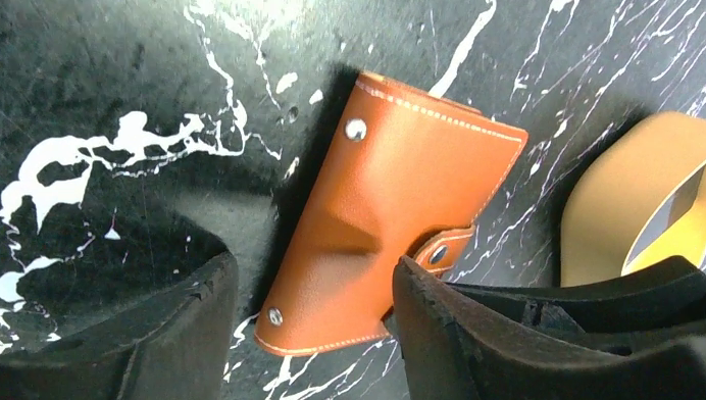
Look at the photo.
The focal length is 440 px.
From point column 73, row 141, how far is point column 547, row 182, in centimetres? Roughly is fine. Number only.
22
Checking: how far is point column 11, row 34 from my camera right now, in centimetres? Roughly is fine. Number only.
8
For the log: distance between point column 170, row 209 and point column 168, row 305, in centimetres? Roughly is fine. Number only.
4
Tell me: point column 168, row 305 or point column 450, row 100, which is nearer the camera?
point column 168, row 305
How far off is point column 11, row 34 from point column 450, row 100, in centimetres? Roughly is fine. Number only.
13
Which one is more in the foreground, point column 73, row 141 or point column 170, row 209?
point column 73, row 141
